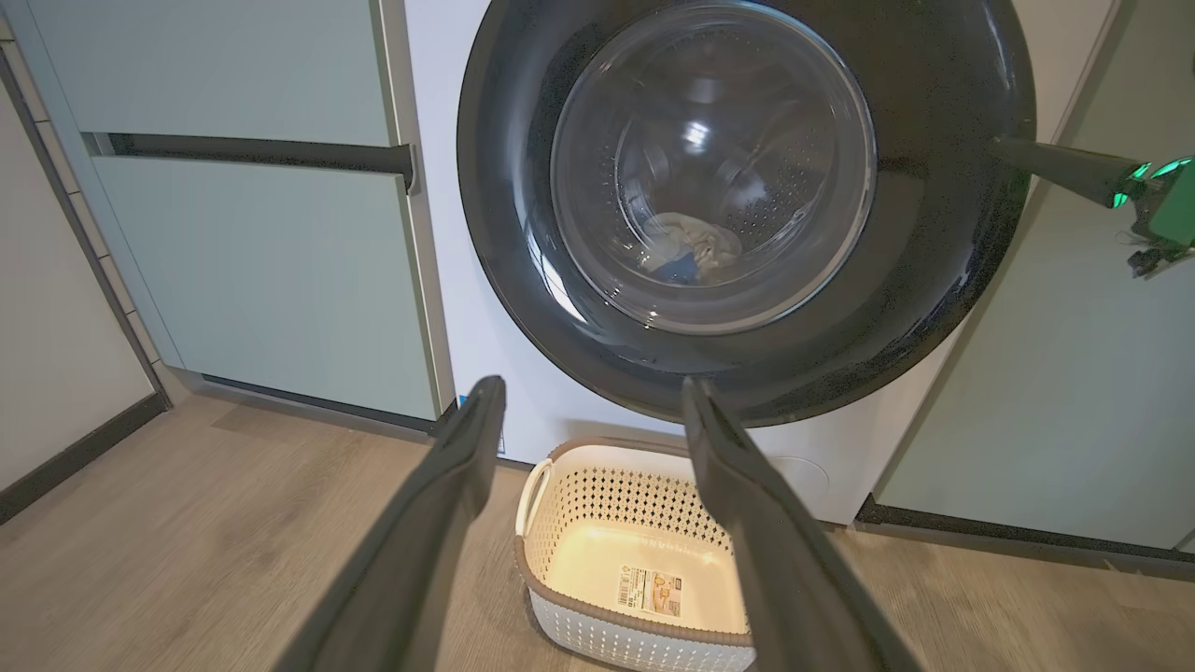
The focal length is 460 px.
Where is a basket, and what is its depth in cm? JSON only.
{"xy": [617, 494], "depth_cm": 63.1}
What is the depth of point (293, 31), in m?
0.454
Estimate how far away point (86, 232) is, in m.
0.651
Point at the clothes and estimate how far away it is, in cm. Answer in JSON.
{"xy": [695, 247], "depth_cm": 49.8}
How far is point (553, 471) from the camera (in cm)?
56.5
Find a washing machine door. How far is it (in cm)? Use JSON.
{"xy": [934, 280], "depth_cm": 39.3}
